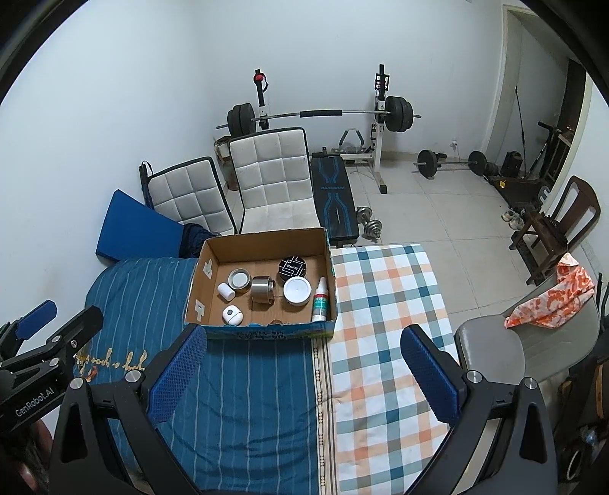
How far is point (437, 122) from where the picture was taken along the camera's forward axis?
1.801m

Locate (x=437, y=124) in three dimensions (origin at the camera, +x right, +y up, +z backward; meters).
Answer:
(1.382, 1.366, -1.816)

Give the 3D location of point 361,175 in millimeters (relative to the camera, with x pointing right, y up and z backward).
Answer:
(555, 772, -2044)

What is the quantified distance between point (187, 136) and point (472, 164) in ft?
9.323

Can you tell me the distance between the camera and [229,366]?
49.4 centimetres

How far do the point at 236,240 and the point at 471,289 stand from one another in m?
1.467

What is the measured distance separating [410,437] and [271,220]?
1093 millimetres

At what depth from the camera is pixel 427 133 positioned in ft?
6.289

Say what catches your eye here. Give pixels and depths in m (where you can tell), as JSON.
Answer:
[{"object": "orange cloth", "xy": [548, 301]}, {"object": "white cylinder", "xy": [225, 291], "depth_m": 0.581}, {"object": "white rounded case", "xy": [232, 315], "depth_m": 0.544}, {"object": "white-lidded jar", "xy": [296, 290], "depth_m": 0.548}, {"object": "spray bottle", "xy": [321, 299], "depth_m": 0.541}, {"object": "steel cup", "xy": [262, 289], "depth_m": 0.543}]

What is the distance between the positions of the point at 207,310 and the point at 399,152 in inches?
92.12

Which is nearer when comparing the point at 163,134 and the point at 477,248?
the point at 163,134

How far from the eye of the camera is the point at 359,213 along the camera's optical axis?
5.273 feet

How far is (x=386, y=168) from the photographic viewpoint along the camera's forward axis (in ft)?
6.874

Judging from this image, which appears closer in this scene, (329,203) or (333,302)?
(333,302)

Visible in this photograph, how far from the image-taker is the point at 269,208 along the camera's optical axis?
1.250m

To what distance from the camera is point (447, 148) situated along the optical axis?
2017 millimetres

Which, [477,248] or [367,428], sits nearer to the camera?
[367,428]

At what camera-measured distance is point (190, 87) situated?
1.223m
